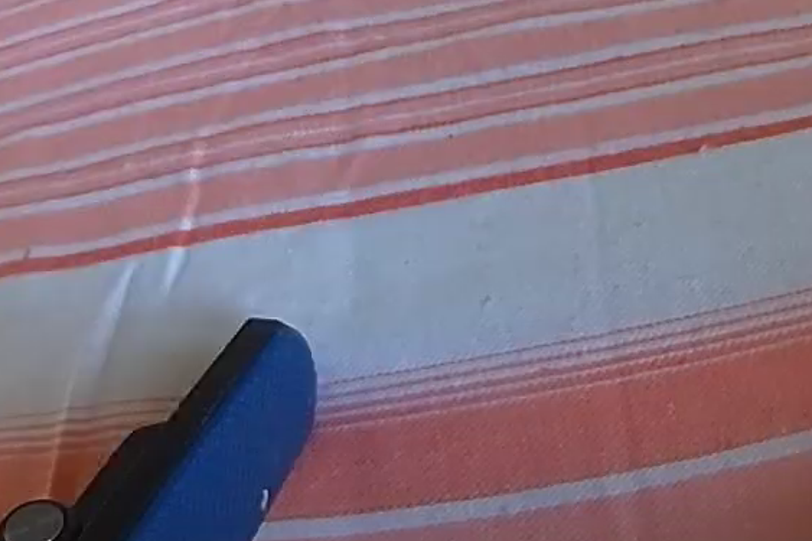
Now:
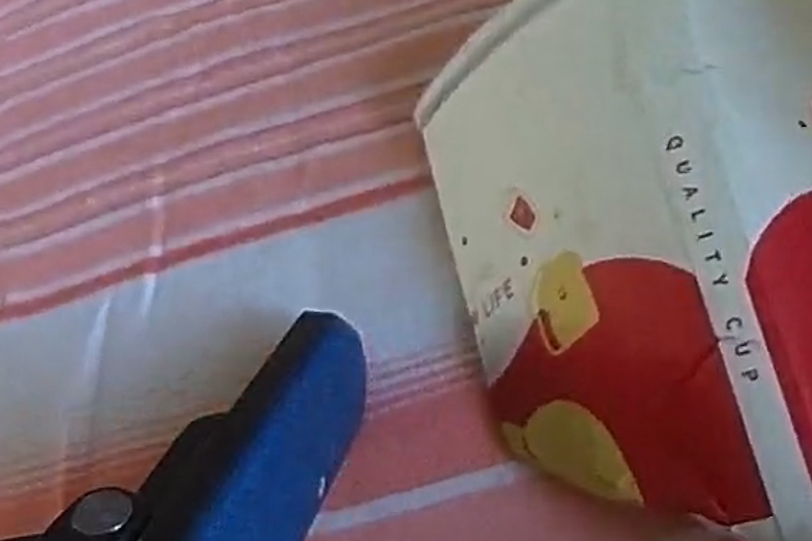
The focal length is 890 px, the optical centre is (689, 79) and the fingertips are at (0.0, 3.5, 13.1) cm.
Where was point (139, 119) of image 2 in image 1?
[190, 88]
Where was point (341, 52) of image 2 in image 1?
[404, 43]
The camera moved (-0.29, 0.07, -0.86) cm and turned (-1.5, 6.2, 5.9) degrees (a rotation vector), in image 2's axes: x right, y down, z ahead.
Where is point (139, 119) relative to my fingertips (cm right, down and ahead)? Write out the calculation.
In image 1: (190, 88)
Lens distortion: too large to triangulate
Depth by eye ~ 13.5 cm
Right of the camera ~ -9.7 cm
Down from the camera ~ 0.7 cm
From the fingertips = (right, down, depth) - fingertips = (-9.7, 0.7, 13.5) - (0.0, 3.5, 13.1) = (-9.7, -2.8, 0.4) cm
Is that point where the fingertips would close? no
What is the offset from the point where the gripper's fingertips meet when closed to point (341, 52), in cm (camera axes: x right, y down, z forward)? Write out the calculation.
In image 1: (404, 43)
Lens distortion: too large to triangulate
Depth by eye ~ 14.4 cm
Right of the camera ~ -6.0 cm
Down from the camera ~ -0.5 cm
From the fingertips = (right, down, depth) - fingertips = (-6.0, -0.5, 14.4) - (0.0, 3.5, 13.1) = (-6.0, -4.0, 1.3) cm
Is that point where the fingertips would close? no
